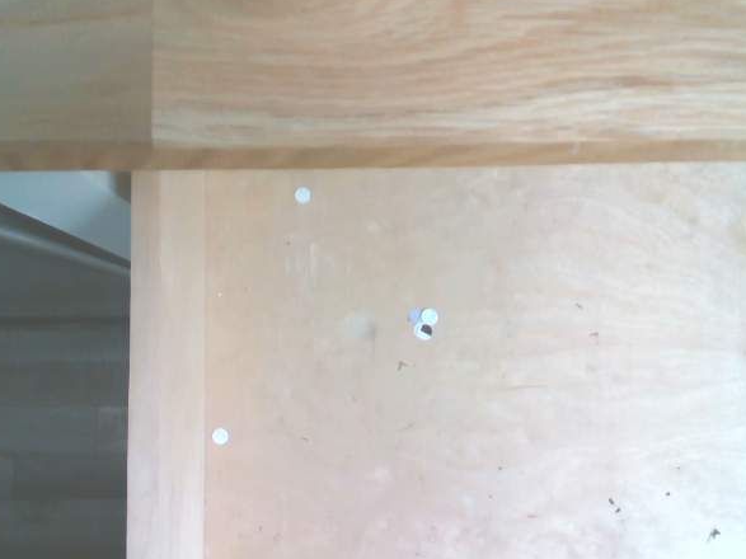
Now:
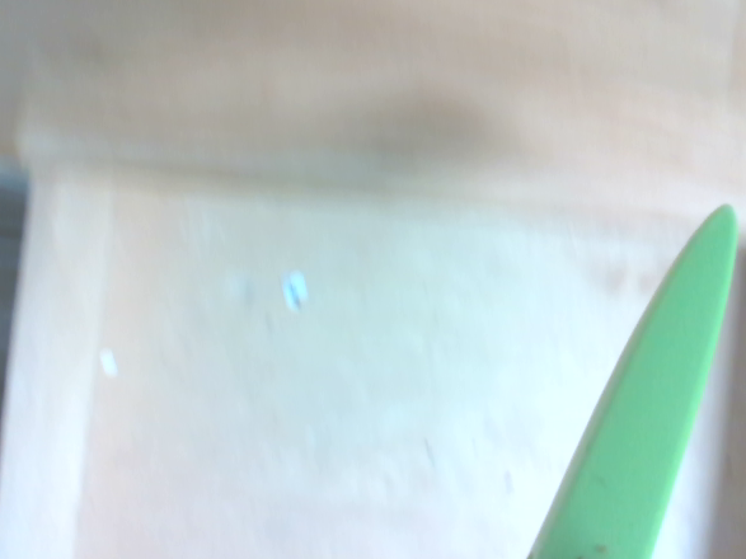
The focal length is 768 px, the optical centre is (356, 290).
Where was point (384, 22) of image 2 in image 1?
out of view
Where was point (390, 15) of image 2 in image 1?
out of view
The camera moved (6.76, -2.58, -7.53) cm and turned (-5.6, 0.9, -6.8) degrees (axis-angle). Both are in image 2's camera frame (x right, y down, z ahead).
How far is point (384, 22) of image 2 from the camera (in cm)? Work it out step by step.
In image 1: out of view, so can't triangulate
Depth by eye ≈ 28.4 cm
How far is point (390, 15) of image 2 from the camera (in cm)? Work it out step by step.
In image 1: out of view, so can't triangulate
Depth by eye ≈ 28.4 cm
